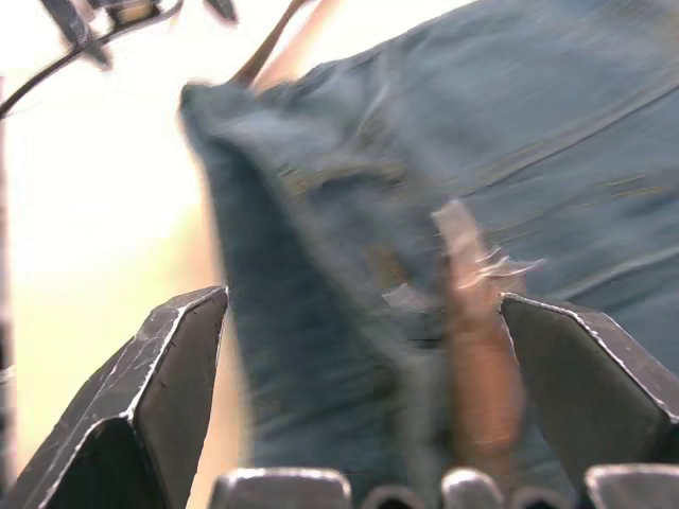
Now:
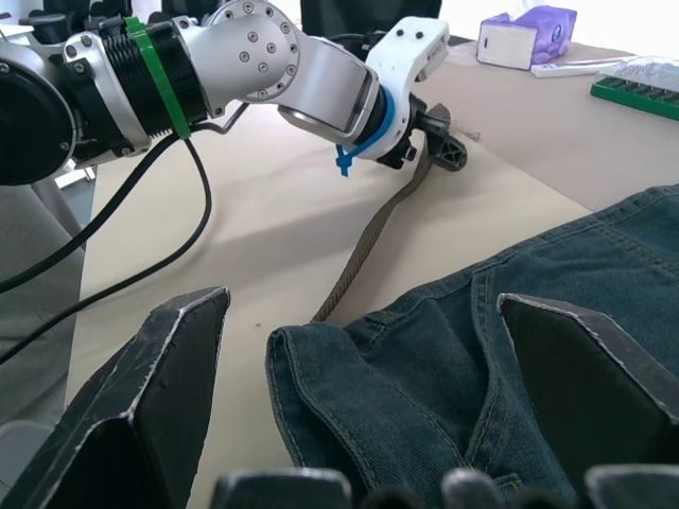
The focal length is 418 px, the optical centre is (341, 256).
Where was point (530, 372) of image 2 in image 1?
on the gripper
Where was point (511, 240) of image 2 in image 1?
[425, 21]
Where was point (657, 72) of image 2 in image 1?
out of view
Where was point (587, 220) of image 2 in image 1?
out of view
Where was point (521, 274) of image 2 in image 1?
[427, 41]
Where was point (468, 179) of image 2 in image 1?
out of view
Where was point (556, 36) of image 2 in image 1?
out of view
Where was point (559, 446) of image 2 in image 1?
on the gripper
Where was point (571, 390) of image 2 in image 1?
on the gripper
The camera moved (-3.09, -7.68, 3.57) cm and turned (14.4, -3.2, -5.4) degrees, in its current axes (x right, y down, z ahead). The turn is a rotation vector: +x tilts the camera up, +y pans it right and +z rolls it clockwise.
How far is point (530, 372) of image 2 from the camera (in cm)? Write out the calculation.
Same point in image 1: it moves with the camera, so can't triangulate
Depth by eye ≈ 9.1 cm
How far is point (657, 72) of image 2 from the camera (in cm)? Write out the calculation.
Same point in image 1: out of view, so can't triangulate
Depth by eye ≈ 50.8 cm
